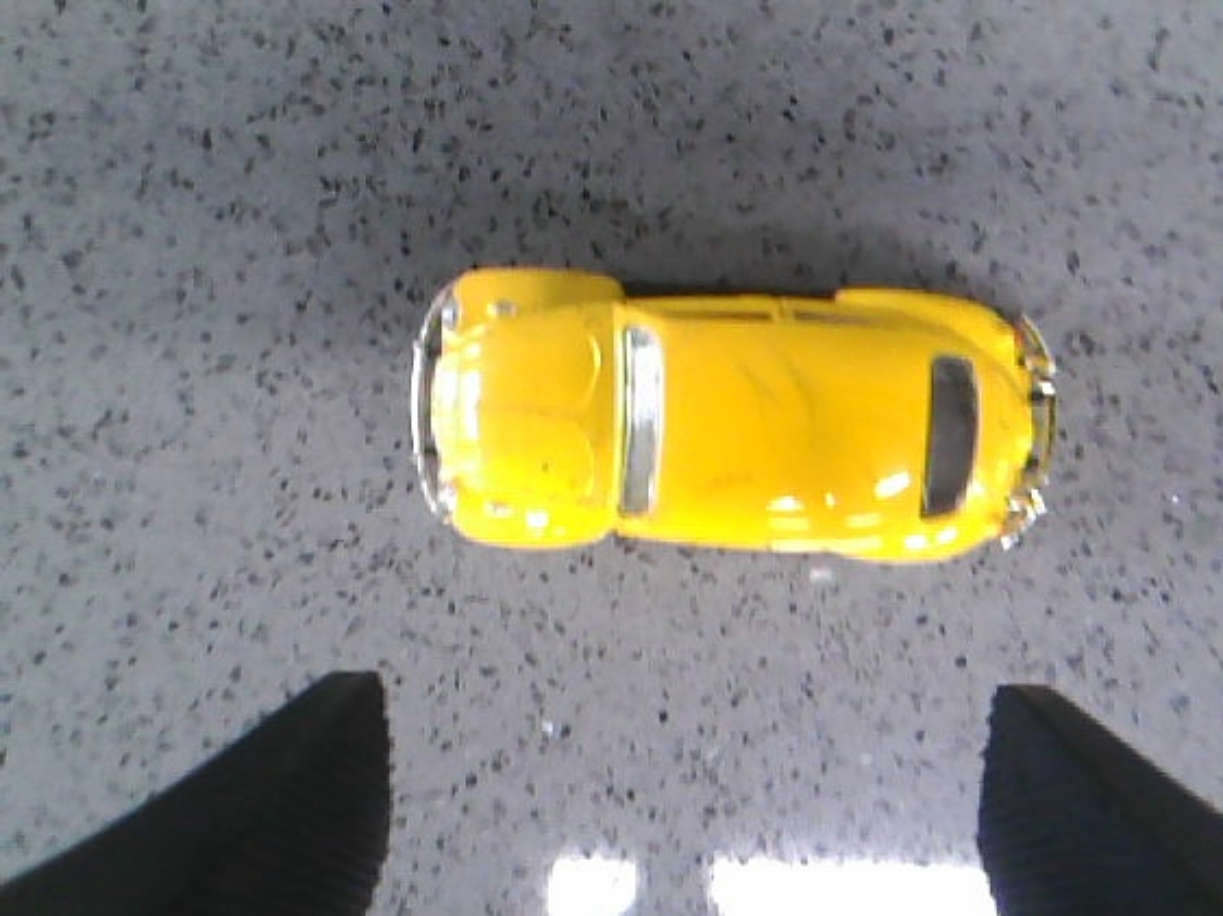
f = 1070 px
Query: Give me the range from the camera to the yellow beetle. Use cm.
Result: 16.5
Query: What is the maximum extent of the yellow beetle in cm?
Result: 11.4
Query: Teleop here, how wide is the yellow beetle so I can set the jaws in cm?
Result: 4.2
